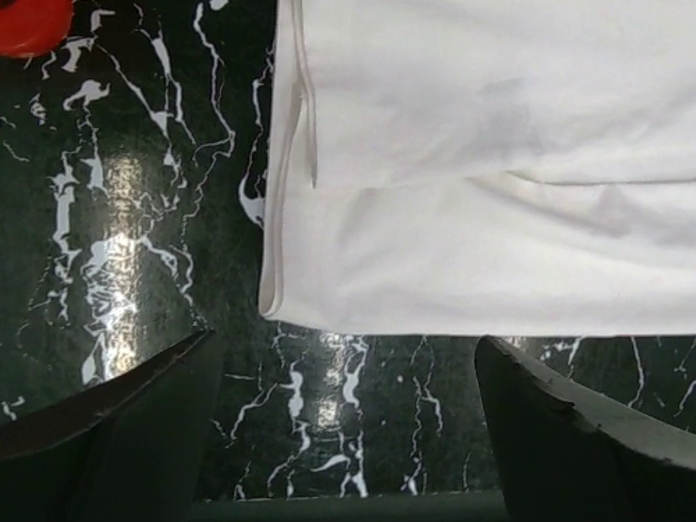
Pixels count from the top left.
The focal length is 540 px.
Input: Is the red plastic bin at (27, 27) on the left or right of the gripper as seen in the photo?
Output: Left
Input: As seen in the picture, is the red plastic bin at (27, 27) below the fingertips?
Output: No
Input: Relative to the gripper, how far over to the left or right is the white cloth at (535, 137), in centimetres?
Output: 10.4 centimetres right
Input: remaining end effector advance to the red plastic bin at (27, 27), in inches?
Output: 4.0 inches
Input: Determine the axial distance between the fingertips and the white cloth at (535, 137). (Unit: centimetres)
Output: 18.1 centimetres
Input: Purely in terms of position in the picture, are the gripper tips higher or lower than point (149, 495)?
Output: Higher
